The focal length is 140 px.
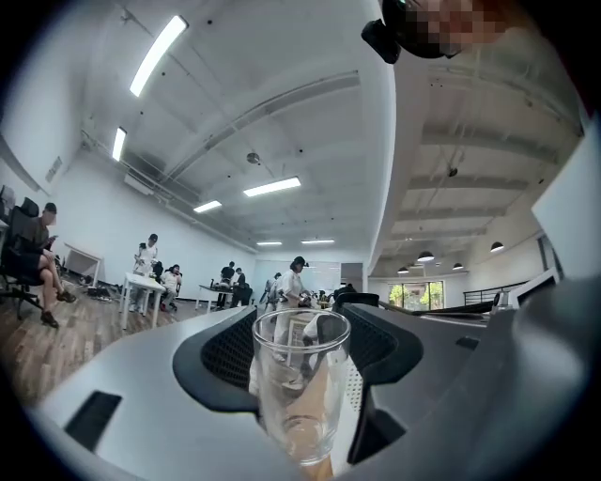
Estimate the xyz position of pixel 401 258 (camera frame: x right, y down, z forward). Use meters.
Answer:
(4.954, 1.071, 5.917)

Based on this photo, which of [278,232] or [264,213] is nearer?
[264,213]

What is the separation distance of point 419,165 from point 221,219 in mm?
6375

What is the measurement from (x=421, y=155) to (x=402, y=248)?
4764 mm

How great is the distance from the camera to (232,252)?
19.158ft

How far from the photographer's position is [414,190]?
2968 mm

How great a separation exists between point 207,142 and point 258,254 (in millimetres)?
5628

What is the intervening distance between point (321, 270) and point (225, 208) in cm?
447.0

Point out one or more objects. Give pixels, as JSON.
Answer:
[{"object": "clear glass cup", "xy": [300, 377]}]

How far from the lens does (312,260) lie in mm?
5998

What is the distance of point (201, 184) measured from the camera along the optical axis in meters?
3.664

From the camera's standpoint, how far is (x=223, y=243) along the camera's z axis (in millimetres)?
5457

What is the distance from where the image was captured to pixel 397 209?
1.541 m

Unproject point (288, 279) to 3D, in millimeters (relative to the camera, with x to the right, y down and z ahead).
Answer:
(-142, 630, 2028)

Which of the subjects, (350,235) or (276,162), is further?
(350,235)

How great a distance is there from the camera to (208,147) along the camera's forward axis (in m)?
2.316

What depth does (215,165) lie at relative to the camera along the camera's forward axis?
2990 millimetres

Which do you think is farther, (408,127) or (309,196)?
(309,196)
